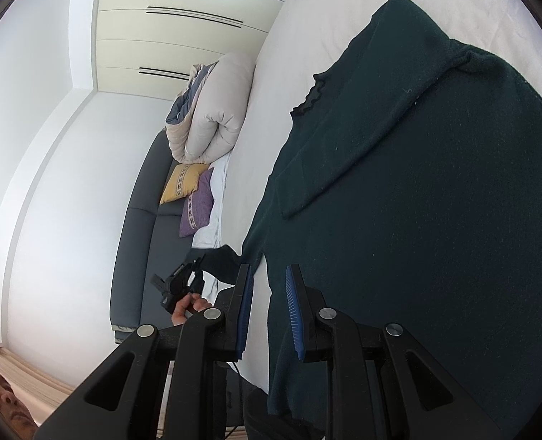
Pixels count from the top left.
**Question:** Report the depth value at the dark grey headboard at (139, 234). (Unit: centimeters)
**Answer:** 157 cm

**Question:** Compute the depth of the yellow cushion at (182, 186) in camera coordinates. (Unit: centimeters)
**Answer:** 158 cm

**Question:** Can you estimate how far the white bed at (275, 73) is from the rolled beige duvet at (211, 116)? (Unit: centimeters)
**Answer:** 51 cm

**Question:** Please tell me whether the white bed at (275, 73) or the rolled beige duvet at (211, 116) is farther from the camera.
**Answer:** The rolled beige duvet

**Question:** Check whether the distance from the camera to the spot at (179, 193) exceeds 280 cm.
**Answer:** Nope

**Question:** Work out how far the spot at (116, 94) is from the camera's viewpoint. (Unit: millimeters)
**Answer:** 2221 mm

